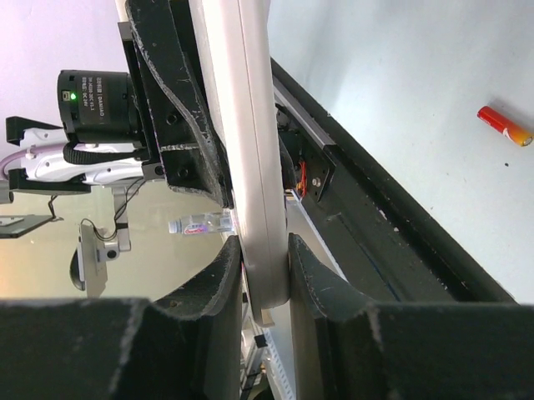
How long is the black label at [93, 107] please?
1.5 inches

